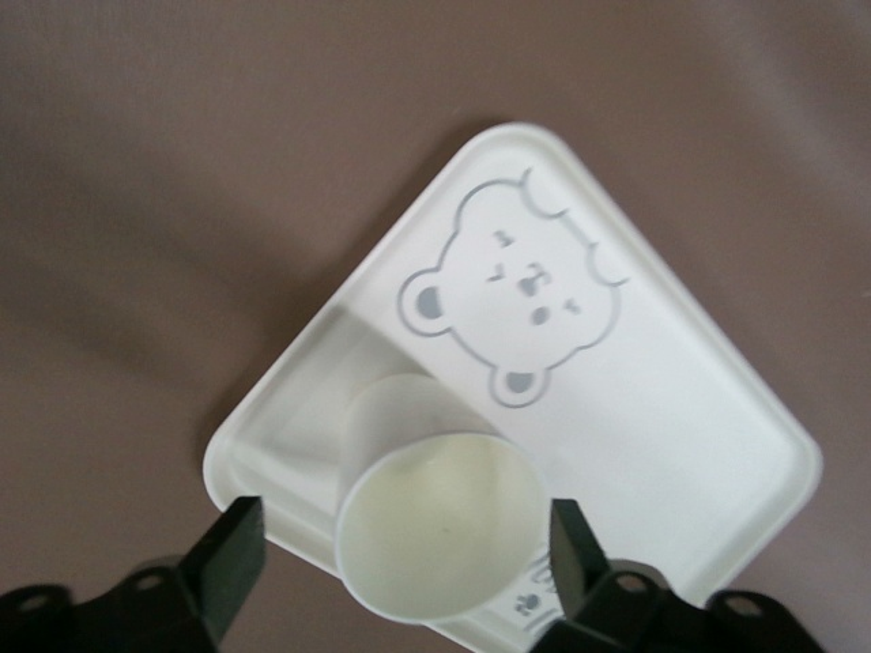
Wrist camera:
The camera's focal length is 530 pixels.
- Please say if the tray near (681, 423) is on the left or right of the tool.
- Right
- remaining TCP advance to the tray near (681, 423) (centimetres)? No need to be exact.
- 13 centimetres
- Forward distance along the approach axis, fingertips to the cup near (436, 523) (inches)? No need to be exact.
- 2 inches
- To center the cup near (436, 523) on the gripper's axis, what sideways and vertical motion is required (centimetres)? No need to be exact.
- 1 centimetre right / 2 centimetres down
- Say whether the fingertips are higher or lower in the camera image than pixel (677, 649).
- Higher
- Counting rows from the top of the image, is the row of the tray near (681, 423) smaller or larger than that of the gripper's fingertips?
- Smaller
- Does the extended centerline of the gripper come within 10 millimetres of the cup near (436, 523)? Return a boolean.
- False
